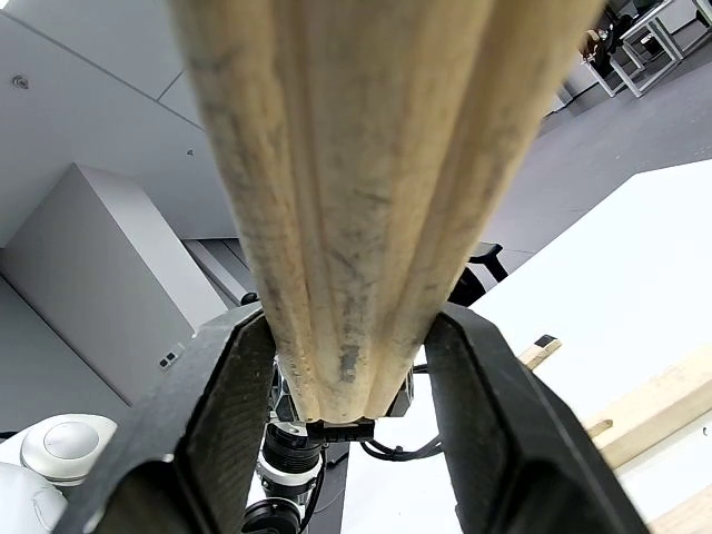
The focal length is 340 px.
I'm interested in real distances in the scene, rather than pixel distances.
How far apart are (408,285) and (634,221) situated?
23.71 inches

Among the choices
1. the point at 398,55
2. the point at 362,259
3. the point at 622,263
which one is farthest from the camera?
the point at 622,263

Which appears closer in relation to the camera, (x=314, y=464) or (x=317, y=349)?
(x=317, y=349)

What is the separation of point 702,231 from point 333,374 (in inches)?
19.83

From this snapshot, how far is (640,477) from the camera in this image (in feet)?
0.77

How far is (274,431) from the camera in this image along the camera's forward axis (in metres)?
0.28

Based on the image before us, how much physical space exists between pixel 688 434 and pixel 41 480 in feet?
1.48

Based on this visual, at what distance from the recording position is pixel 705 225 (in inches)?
15.26

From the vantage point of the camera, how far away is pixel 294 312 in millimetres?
75

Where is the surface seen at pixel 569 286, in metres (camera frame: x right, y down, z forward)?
(0.320, -0.002, 0.501)

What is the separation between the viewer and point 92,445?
0.27 meters

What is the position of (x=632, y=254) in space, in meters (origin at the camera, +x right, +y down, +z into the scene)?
(0.370, -0.044, 0.447)

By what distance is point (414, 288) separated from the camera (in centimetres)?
7.1

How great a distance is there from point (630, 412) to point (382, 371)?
0.861 ft

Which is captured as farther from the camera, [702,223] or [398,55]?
[702,223]

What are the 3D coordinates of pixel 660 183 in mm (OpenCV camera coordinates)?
(490, -167, 536)

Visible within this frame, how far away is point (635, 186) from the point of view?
58.8 centimetres

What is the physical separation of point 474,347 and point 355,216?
0.117 feet

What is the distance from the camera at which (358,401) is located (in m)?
0.12

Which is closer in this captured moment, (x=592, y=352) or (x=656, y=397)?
(x=656, y=397)

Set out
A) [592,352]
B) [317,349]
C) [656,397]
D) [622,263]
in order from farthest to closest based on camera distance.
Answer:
[622,263]
[592,352]
[656,397]
[317,349]

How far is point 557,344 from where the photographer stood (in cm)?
40.4

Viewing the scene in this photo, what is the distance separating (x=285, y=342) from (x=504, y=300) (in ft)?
1.96
